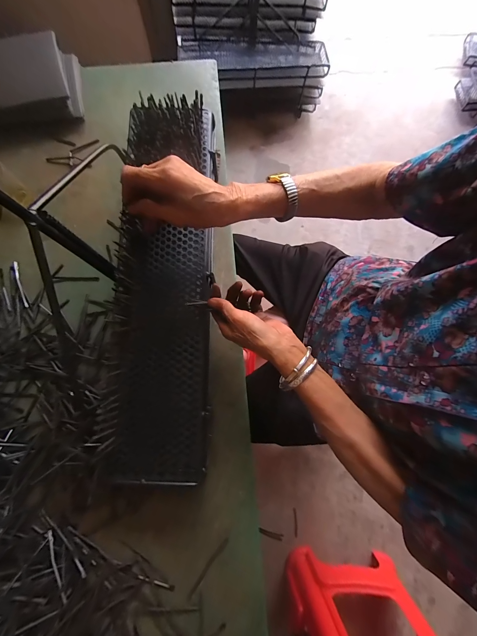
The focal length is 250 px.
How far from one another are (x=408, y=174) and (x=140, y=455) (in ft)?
1.61

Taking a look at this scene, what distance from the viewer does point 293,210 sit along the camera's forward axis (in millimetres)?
349

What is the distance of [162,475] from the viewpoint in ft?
1.14

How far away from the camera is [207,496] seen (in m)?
0.41

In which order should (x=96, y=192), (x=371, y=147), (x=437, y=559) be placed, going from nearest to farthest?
(x=437, y=559)
(x=96, y=192)
(x=371, y=147)

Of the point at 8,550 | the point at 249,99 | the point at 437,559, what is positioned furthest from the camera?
the point at 249,99

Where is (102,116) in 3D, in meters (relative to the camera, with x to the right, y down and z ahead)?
(-0.293, -0.435, 0.543)

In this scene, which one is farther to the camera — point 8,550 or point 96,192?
point 96,192

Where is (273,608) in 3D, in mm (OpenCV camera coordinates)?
(107, 896, 776)

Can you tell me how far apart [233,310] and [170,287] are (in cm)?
13.0

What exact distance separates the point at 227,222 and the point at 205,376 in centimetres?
21.6

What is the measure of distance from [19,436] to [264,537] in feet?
2.90

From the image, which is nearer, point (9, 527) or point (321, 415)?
point (321, 415)

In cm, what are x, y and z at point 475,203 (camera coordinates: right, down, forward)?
(21.9, -10.6, 23.2)

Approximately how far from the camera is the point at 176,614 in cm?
37.9

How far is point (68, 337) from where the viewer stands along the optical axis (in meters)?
0.44

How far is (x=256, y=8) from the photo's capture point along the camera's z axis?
40.97 inches

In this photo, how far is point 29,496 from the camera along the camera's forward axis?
384mm

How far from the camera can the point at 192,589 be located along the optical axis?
0.39m

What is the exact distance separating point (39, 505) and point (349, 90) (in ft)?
6.67

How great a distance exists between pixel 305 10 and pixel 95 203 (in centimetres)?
134.5

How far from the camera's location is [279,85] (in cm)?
111.0

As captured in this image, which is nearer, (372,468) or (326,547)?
(372,468)
